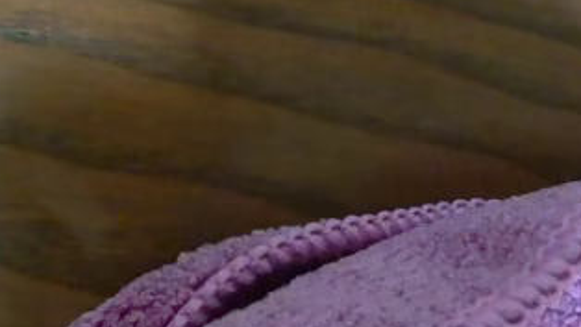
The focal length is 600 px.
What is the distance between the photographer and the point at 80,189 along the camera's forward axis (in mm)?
84

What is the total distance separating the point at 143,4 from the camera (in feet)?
0.276

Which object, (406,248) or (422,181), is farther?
(422,181)

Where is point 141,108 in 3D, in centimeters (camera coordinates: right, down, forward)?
(-2.1, -0.8, 8.5)

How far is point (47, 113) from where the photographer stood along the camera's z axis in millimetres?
82

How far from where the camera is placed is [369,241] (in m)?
0.083

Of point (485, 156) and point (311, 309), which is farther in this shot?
point (485, 156)

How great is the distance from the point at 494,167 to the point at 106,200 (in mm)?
62

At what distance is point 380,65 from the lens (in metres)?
0.094

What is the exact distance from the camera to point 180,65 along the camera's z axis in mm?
86

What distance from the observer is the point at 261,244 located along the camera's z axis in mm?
81

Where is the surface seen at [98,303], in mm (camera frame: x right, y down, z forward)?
(-29, 21, 87)

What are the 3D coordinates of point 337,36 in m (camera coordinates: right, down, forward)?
(0.007, -0.019, 0.092)

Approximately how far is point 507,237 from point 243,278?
3.3 cm

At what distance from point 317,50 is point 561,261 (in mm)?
45

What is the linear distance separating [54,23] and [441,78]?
0.191ft

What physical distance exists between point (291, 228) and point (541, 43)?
5.2 centimetres

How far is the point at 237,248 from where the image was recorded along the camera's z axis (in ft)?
0.272

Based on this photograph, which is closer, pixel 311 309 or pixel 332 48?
pixel 311 309

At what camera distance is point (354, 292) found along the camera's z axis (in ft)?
0.223
